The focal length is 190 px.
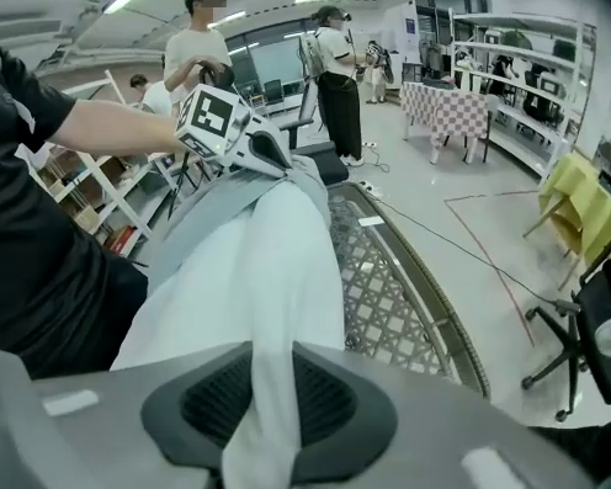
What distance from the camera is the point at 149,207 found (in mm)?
1874

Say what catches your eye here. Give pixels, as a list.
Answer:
- white pillow (246, 281)

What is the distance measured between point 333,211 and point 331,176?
22.35 inches

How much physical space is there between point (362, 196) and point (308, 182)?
26.4 cm

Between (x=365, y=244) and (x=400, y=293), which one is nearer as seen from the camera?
(x=400, y=293)

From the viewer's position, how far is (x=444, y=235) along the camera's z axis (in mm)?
1223

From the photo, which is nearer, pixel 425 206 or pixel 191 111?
pixel 191 111

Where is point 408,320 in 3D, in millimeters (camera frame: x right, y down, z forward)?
(186, 132, 304)

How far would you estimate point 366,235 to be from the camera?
44.2 cm

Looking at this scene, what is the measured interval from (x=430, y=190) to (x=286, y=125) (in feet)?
4.468

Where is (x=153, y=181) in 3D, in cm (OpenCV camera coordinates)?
(-219.8, -97.1, 210.7)

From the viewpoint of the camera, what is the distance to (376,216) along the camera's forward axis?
47.3 centimetres

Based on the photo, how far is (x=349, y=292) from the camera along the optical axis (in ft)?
1.177

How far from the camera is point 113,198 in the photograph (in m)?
1.261

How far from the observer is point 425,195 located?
5.007ft

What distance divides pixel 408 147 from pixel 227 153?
2639 mm

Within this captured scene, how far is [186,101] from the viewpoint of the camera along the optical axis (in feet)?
0.610

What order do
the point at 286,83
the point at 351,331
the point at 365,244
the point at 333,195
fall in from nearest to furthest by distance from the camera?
the point at 351,331 < the point at 365,244 < the point at 333,195 < the point at 286,83
